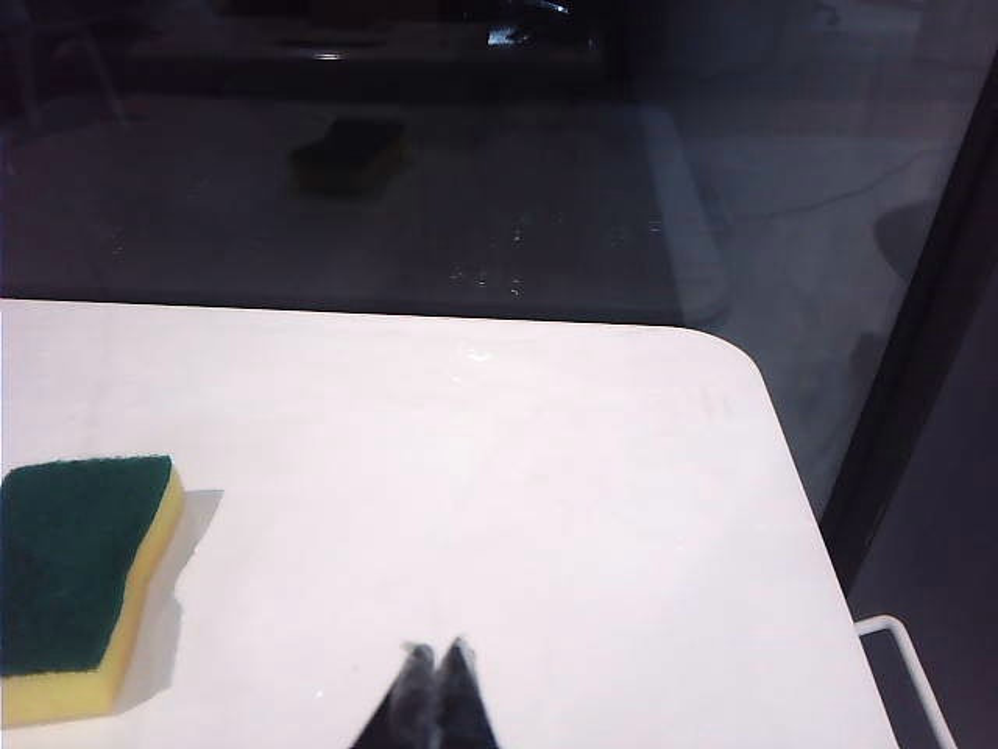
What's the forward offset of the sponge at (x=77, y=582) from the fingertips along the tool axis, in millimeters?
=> 118
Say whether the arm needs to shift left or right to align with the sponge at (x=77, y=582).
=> left
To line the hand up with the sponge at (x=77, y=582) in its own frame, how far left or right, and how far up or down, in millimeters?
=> 153 left and 122 down
